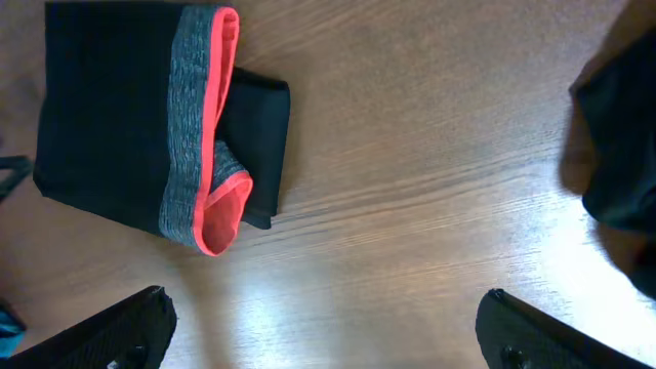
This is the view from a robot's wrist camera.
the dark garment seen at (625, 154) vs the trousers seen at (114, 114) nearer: dark garment
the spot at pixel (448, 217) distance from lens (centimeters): 32
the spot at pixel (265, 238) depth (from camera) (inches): 15
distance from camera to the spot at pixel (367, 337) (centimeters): 38
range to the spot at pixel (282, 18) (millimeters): 293
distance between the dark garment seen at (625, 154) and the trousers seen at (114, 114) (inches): 17
